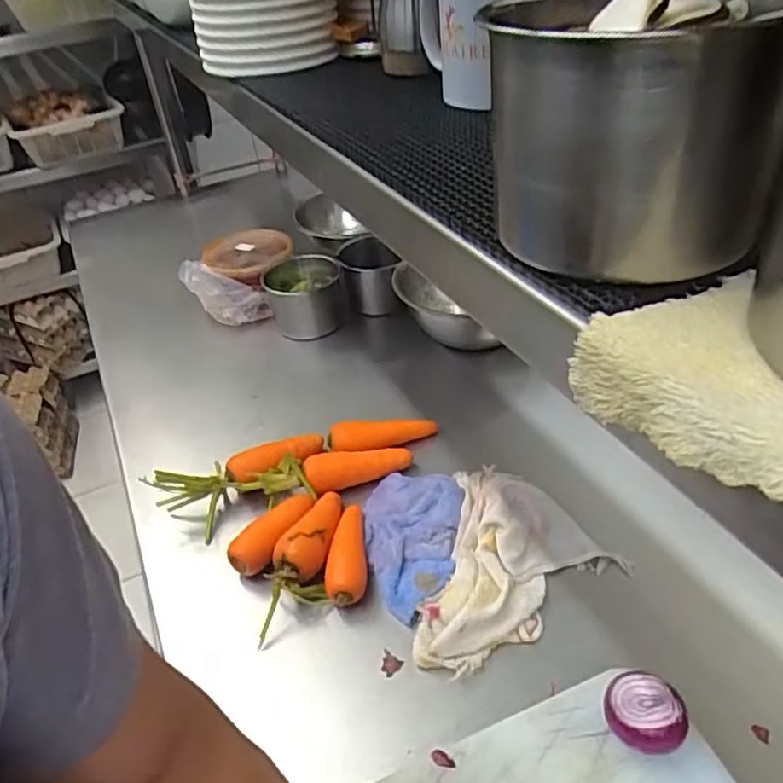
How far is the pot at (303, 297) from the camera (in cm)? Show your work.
Opposite edges: (302, 254), (302, 341)
Physical size ≈ 13.5 cm
Size in the image = 341 - 254 = 87 px
Focal length ≈ 640 px
Depth = focal length × physical size / size in the image = 640 × 13.5 / 87 = 99.3 cm
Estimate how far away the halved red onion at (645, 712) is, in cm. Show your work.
Opposite edges: (603, 713), (687, 713)
Physical size ≈ 6.2 cm
Size in the image = 687 - 603 = 84 px
Depth = focal length × physical size / size in the image = 640 × 6.2 / 84 = 47.2 cm
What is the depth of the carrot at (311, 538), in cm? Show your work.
Opposite edges: (331, 492), (291, 577)
Physical size ≈ 9.6 cm
Size in the image = √((331 - 291)² + (577 - 492)²) = 94 px
Depth = focal length × physical size / size in the image = 640 × 9.6 / 94 = 65.4 cm
